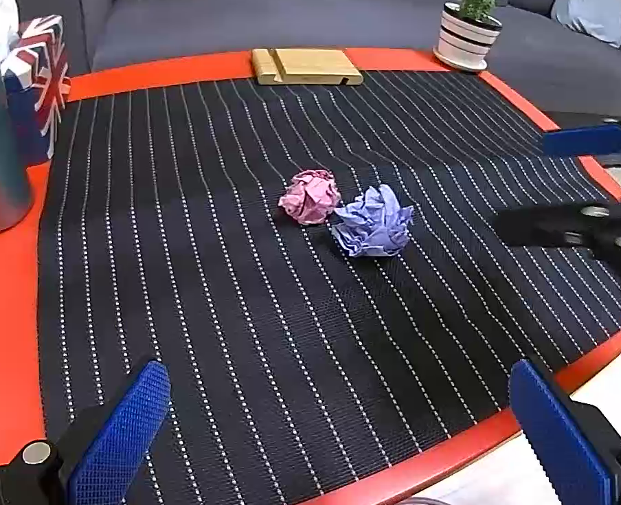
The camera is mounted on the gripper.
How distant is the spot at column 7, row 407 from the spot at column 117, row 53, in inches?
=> 23.9 inches
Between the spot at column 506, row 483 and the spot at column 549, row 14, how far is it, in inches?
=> 62.4 inches
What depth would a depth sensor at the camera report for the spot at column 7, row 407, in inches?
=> 7.6 inches
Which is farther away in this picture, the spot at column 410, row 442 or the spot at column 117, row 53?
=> the spot at column 117, row 53
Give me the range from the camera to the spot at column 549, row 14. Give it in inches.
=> 49.1 inches
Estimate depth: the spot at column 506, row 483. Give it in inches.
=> 24.5 inches
